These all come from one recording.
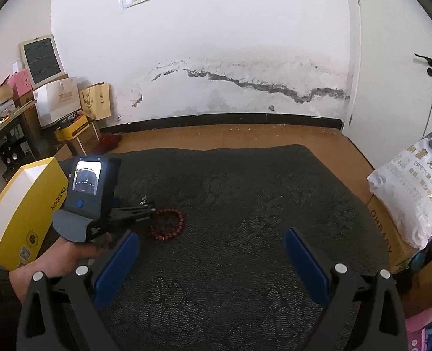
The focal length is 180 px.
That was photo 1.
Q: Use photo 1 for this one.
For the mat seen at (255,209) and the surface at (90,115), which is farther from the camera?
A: the surface at (90,115)
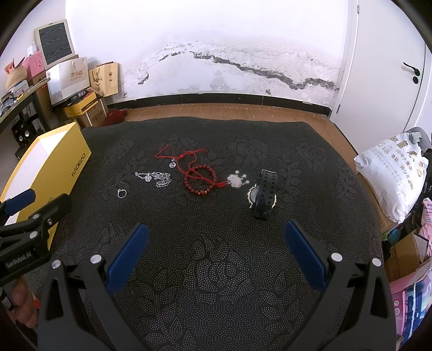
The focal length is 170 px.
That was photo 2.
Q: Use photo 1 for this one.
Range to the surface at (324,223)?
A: 26.8 cm
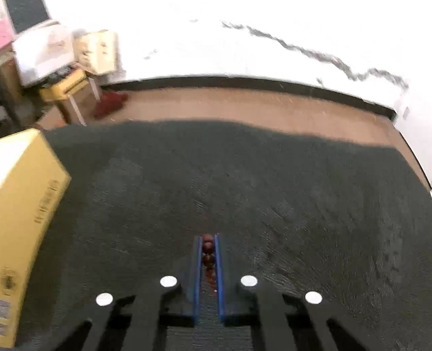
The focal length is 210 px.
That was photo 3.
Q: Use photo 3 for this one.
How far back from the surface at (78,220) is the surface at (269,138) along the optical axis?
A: 9.4 cm
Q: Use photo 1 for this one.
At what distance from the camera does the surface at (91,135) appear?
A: 132.8 cm
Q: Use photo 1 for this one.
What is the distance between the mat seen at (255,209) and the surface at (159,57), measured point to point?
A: 147.0 cm
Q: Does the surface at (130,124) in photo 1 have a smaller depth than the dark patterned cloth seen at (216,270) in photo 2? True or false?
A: false
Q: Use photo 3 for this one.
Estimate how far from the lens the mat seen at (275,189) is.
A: 25.7 cm
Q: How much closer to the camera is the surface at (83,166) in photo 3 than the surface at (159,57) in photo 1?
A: 91.4 cm
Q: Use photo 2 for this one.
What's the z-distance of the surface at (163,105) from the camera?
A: 151.4 cm
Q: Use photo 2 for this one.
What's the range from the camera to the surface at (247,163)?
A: 32.9 cm
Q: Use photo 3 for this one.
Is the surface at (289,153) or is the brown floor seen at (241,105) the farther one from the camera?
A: the brown floor seen at (241,105)
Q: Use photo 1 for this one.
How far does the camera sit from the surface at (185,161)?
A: 43.1 cm
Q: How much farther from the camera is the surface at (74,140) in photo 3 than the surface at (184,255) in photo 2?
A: 15.0 cm
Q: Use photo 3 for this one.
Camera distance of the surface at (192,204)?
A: 24.6 cm
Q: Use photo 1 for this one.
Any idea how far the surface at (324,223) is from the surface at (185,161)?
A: 33.0 cm
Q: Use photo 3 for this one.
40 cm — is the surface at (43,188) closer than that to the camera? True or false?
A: true
